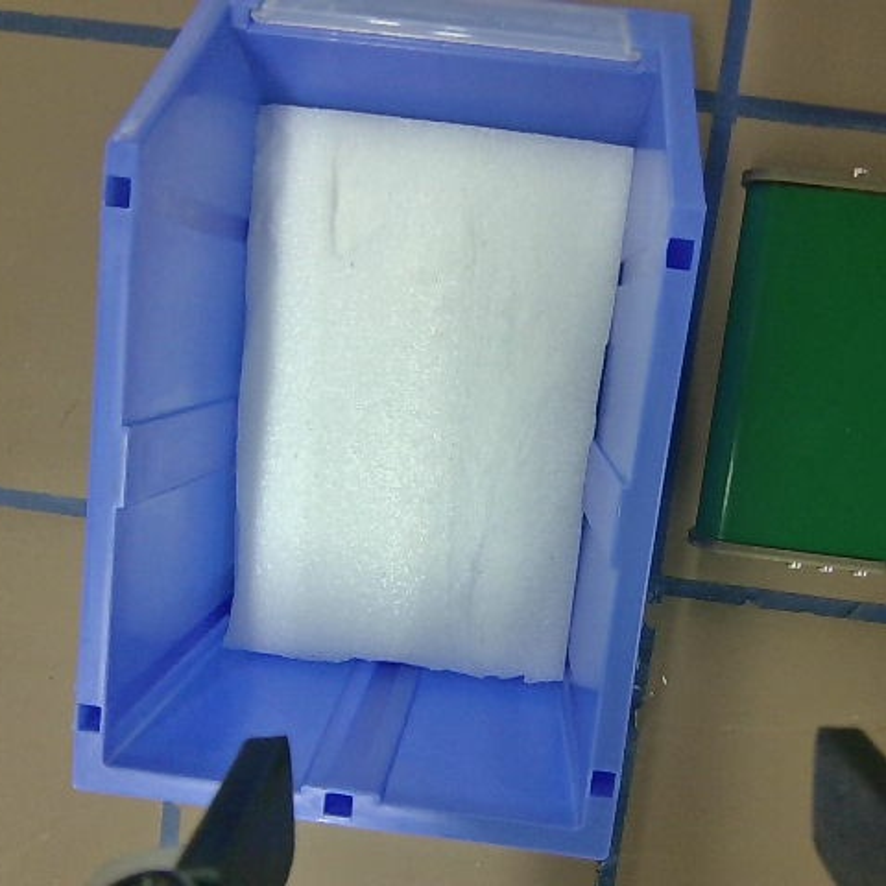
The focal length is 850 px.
So is the glossy green conveyor belt at (881, 370) left of the fingers, or right of them? Answer in a sentence. To line up with the glossy green conveyor belt at (881, 370), the gripper must shift right.
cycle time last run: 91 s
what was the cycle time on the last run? 91 s
Given the gripper's current pointing direction, how far ahead of the fingertips is the glossy green conveyor belt at (881, 370) in cm? Answer in a sentence. For the fingertips to be even with the glossy green conveyor belt at (881, 370), the arm must advance 20.7 centimetres.
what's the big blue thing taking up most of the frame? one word Bin
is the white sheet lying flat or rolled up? It's lying flat.
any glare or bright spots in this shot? Yes, there's a soft bright sheen on the white sheet near the middle.
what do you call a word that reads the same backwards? It's called a palindrome.
